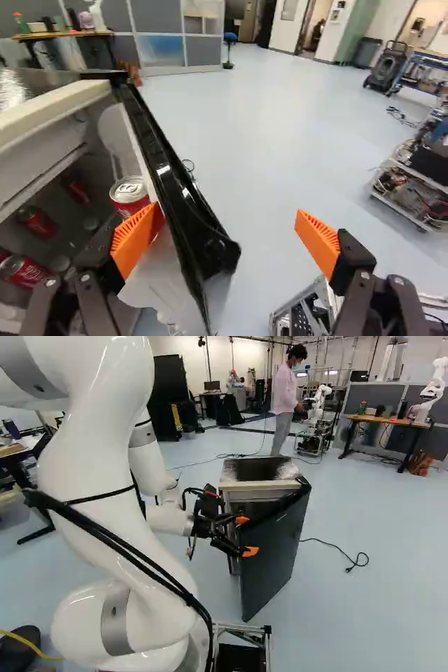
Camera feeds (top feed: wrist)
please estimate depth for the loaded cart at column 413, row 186 About 105.1 cm from the camera.
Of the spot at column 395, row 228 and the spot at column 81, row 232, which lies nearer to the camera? That would be the spot at column 81, row 232.
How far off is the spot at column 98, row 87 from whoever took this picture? 33.7 cm from the camera.
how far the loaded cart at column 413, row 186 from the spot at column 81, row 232 Best guess: 176.8 cm.
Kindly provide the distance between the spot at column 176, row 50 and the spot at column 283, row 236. Best guess: 372.4 cm.
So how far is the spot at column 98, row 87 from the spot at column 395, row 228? Approximately 163.0 cm.
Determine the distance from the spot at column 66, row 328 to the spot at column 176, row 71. I'd say 404.1 cm.
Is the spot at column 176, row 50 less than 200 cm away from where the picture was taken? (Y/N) N.
